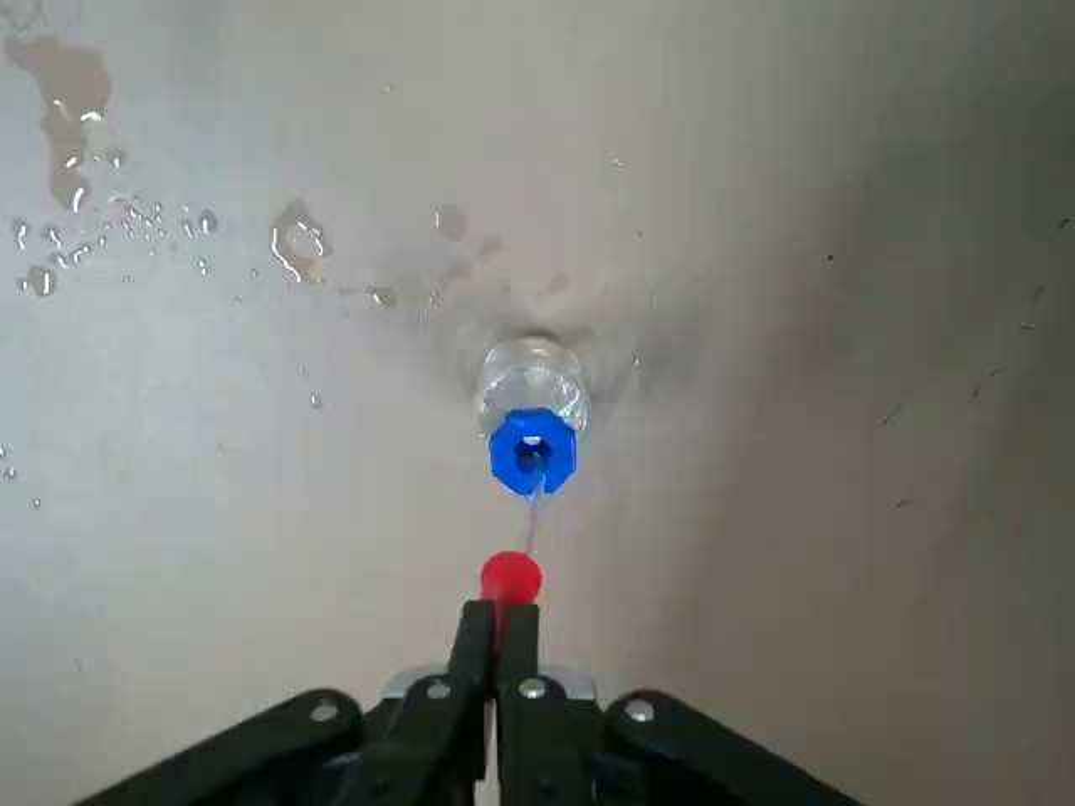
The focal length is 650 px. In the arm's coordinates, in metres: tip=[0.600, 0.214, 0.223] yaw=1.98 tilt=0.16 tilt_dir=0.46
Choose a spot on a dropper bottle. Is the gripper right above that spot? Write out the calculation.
Dropper bottle: at (529, 412)
Spot straight below the gripper: (516, 466)
Gap right in the image ≈ 0.005 m
Gap up in the image ≈ 0.021 m
Image right, in the arm's axes = (cos(yaw), sin(yaw)) = (cos(1.98), sin(1.98)) = (-0.398, 0.917)
Image up, in the arm's axes = (-sin(yaw), cos(yaw)) = (-0.917, -0.398)
Move = gap right · image right + gap up · image up = 0.005 · (-0.398, 0.917) + 0.021 · (-0.917, -0.398) = (-0.021, -0.004) m
New position = tip + move = (0.600, 0.214) + (-0.021, -0.004) = (0.579, 0.210) m
Length of the move = √((-0.021)² + (-0.004)²) = 0.021 m
Lined up (within 0.02 m)? 0.021 ≥ 0.02, so no
